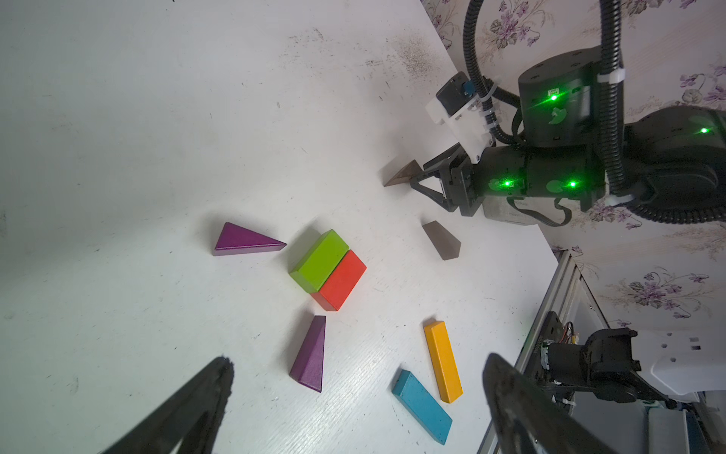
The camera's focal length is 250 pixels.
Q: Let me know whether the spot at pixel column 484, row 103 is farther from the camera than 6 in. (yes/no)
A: Yes
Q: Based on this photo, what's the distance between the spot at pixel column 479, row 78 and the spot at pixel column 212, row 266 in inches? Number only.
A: 12.7
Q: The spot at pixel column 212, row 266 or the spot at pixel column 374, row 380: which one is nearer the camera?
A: spot at pixel column 212, row 266
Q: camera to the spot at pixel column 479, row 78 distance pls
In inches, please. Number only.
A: 10.5
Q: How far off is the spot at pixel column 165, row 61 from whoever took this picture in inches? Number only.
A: 10.5
